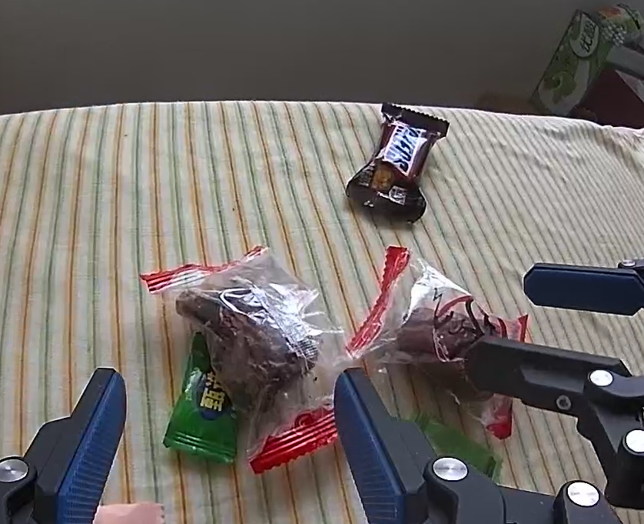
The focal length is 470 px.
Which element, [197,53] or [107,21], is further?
[197,53]

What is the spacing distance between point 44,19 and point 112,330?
0.577 metres

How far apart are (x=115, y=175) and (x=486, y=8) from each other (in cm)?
76.0

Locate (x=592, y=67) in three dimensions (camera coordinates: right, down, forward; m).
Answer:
(0.551, -0.366, 0.763)

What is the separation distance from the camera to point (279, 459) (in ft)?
0.459

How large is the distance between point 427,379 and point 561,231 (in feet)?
0.498

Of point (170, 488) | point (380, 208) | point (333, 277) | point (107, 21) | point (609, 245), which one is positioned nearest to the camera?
point (170, 488)

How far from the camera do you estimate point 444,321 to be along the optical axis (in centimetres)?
17.2

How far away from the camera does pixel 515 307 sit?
22.7 cm

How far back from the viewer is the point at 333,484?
15.5cm

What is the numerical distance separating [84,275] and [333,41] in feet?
2.115

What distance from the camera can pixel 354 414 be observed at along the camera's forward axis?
104mm

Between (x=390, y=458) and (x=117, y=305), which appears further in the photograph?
(x=117, y=305)

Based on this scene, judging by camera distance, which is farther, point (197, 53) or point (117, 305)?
point (197, 53)

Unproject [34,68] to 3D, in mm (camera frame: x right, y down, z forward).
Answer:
(-410, -290, 558)

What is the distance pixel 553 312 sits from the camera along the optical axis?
233 millimetres

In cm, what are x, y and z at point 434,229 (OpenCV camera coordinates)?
(5.9, -1.6, 24.2)

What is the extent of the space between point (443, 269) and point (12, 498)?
0.204 meters

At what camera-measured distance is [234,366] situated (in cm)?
15.0

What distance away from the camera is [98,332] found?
0.161 meters

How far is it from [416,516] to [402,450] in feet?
0.052

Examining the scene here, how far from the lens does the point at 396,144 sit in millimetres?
244

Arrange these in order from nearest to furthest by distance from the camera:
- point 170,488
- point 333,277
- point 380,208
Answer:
point 170,488 < point 333,277 < point 380,208
